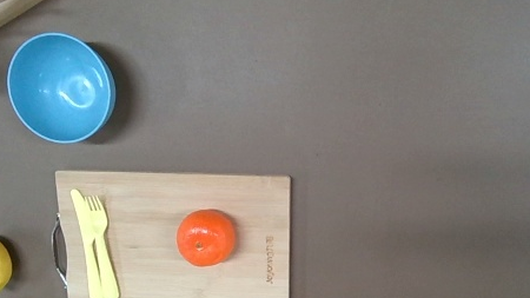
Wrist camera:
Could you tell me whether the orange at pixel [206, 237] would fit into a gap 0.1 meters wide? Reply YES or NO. YES
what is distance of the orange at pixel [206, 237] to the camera About 58.7 centimeters.
